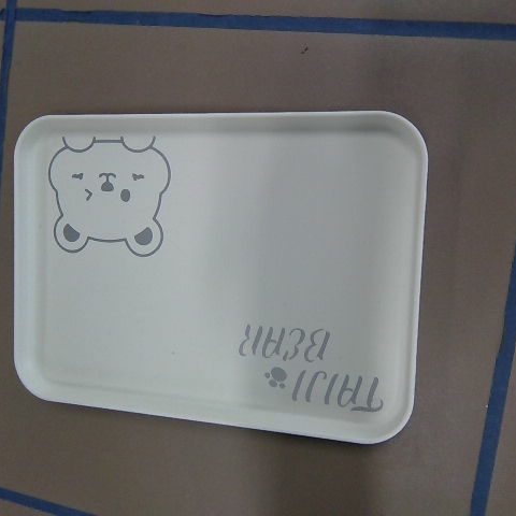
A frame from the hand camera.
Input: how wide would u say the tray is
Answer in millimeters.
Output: 309 mm
